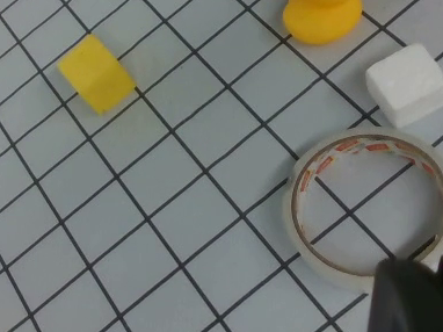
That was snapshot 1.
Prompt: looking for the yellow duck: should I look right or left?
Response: right

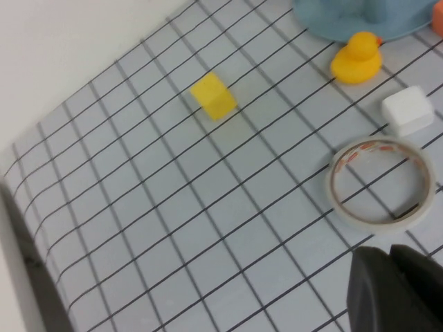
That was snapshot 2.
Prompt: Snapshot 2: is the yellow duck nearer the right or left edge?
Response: right

